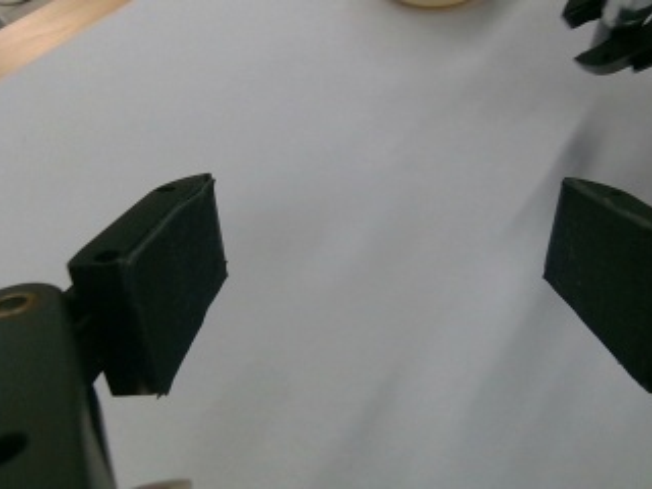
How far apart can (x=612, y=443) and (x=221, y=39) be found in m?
0.341

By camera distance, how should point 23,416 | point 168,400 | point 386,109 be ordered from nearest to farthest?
point 23,416 < point 168,400 < point 386,109

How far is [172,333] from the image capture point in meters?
0.085

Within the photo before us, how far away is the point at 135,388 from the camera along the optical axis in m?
0.081

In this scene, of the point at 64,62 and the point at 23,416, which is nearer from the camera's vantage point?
the point at 23,416

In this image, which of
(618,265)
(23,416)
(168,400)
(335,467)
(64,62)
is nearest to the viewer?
(23,416)

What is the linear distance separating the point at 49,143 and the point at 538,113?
310 mm

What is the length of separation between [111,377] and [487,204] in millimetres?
204

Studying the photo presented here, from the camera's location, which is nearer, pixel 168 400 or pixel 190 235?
pixel 190 235

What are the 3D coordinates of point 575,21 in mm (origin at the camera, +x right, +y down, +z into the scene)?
(110, -98, 186)

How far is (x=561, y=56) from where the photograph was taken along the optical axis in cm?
28.5

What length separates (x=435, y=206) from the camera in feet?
0.782

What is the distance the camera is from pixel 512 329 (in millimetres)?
202

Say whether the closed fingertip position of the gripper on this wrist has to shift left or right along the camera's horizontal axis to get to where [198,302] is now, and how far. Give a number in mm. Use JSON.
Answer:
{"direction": "left", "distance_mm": 40}

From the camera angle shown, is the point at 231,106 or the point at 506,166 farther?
the point at 231,106

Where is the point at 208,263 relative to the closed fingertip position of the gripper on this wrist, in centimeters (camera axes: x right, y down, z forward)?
(-3.9, 0.9, -0.7)

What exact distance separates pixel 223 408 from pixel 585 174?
8.89 inches

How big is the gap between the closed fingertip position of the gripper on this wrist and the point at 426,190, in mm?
146

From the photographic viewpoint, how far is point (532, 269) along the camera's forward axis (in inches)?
8.44

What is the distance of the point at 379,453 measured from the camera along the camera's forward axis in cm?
18.3

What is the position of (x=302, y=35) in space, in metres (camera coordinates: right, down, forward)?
(-0.016, -0.151, 0.320)

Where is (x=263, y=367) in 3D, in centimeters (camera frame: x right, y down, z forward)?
(-2.8, 5.7, 20.8)

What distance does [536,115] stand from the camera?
0.262m

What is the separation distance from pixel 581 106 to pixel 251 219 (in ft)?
0.696

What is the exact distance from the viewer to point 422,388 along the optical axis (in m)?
0.194

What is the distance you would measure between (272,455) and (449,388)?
82 mm

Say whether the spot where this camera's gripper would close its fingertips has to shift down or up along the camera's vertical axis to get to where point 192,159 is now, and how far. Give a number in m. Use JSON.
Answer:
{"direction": "up", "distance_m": 0.047}
